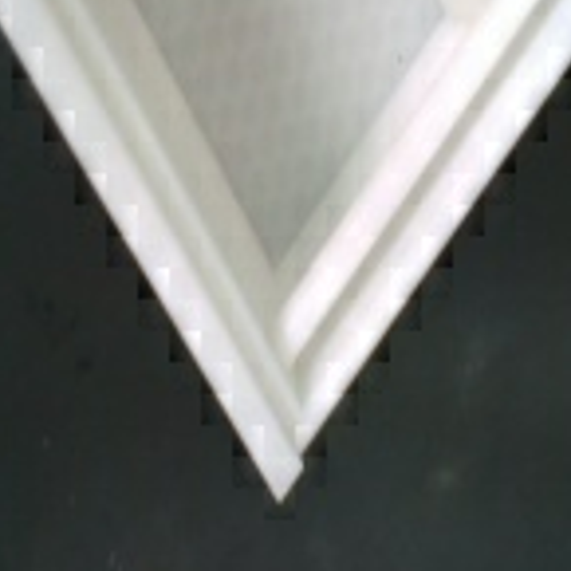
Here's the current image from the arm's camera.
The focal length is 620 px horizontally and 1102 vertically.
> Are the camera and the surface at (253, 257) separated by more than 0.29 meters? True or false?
false
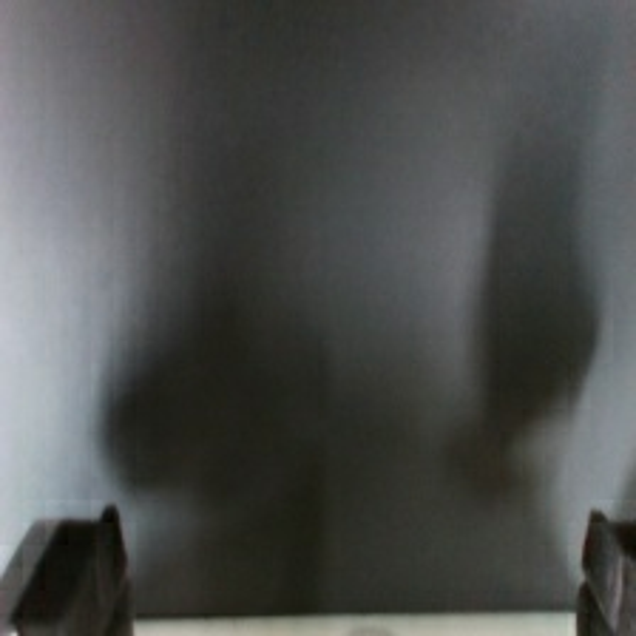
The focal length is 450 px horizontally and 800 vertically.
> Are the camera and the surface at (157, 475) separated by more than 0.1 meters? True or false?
false
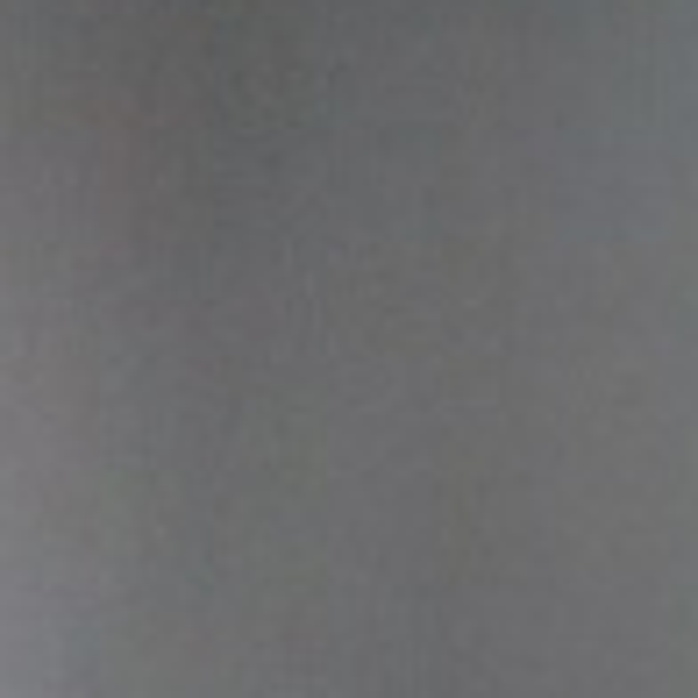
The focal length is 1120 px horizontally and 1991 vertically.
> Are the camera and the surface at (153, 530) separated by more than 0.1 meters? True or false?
true
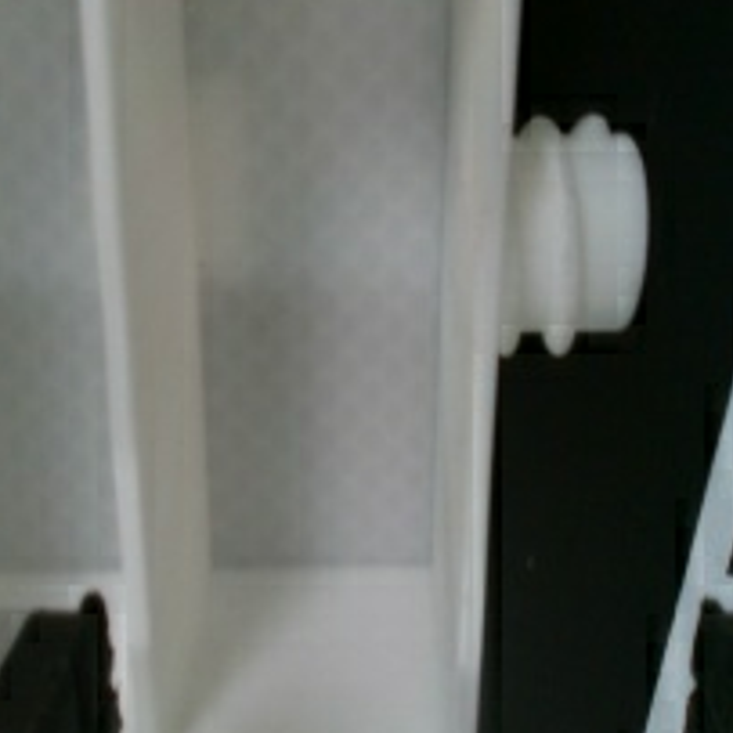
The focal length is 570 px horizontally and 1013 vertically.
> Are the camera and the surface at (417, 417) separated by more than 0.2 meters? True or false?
false
